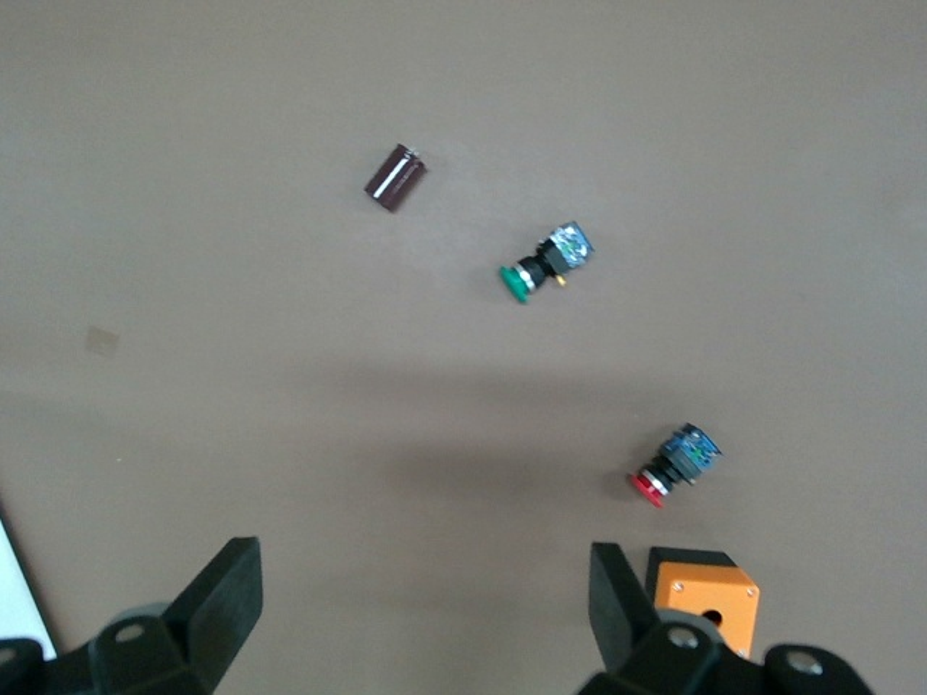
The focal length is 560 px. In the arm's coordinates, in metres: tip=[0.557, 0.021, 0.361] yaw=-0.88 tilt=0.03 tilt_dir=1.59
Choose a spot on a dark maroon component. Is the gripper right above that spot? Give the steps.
Dark maroon component: at (400, 173)
Spot straight below the gripper: (461, 376)
Error right in the picture ≈ -0.048 m
Error up in the picture ≈ 0.180 m
Picture right, in the arm's axes = (cos(yaw), sin(yaw)) = (cos(-0.88), sin(-0.88)) = (0.637, -0.771)
Picture up, in the arm's axes = (-sin(yaw), cos(yaw)) = (0.771, 0.637)
Move = error right × picture right + error up × picture up = -0.048 × (0.637, -0.771) + 0.180 × (0.771, 0.637) = (0.108, 0.152) m
New position = tip + move = (0.557, 0.021) + (0.108, 0.152) = (0.665, 0.173) m
Distance to move = √(0.108² + 0.152²) = 0.186 m
Lined up (within 0.02 m)? 0.186 ≥ 0.02, so no
